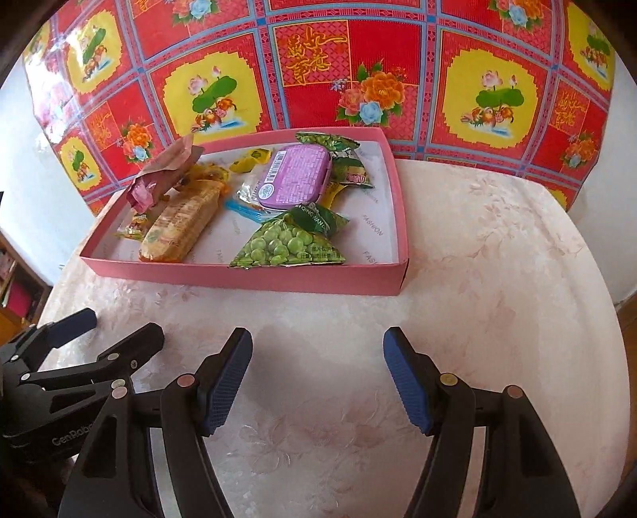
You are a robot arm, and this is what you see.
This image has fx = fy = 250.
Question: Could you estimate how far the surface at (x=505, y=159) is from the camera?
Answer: 206 mm

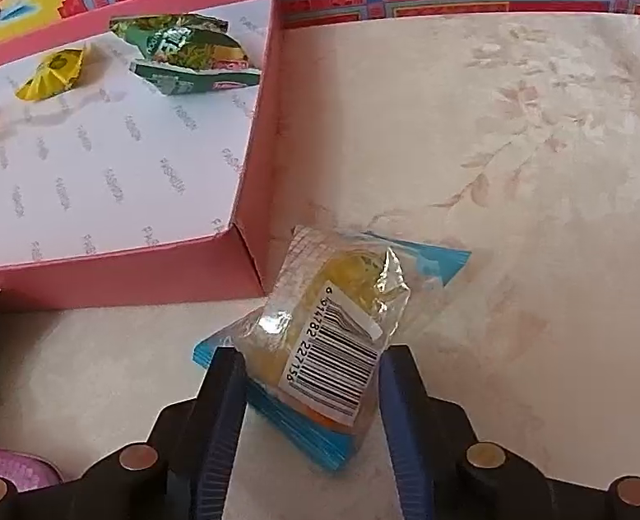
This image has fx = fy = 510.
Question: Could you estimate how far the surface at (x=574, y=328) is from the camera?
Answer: 127 mm

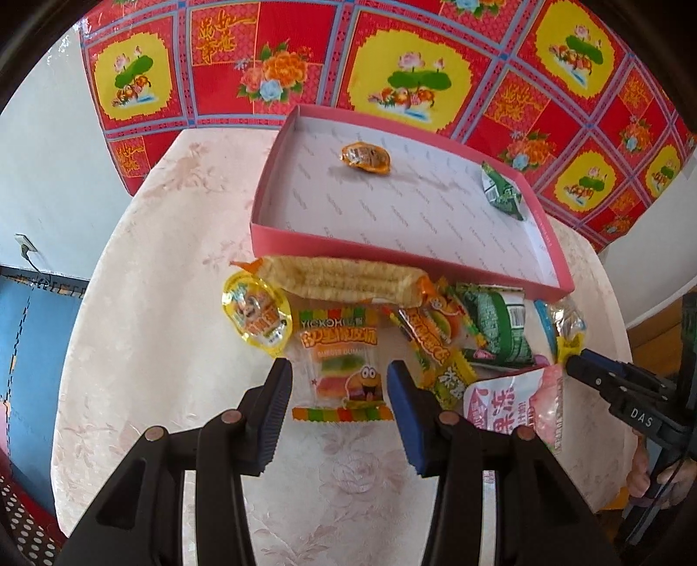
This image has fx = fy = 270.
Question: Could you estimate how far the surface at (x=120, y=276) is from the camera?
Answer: 134 mm

